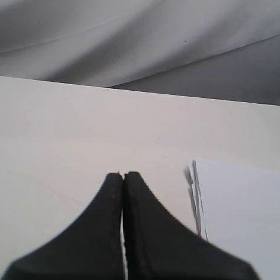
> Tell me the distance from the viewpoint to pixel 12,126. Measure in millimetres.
502 millimetres
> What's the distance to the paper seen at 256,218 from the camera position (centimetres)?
40.3 centimetres
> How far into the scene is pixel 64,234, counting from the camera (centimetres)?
7.2 centimetres
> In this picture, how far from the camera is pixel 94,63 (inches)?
35.7 inches
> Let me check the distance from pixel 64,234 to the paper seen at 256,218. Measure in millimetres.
380 millimetres
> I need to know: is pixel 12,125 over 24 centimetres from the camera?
Yes
